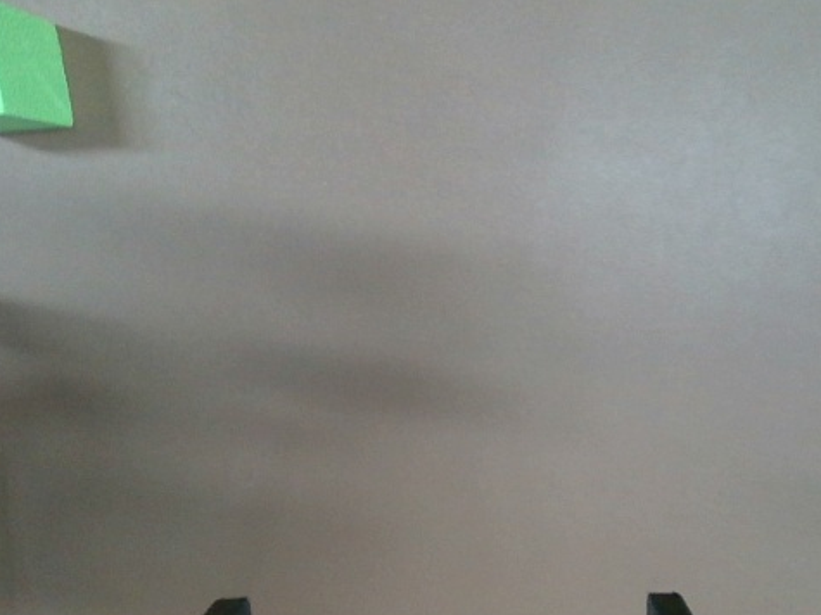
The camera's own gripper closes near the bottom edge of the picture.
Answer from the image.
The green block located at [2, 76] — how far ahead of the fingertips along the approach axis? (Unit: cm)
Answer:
22.1cm
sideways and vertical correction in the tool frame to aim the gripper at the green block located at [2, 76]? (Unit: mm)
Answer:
left by 255mm and up by 190mm
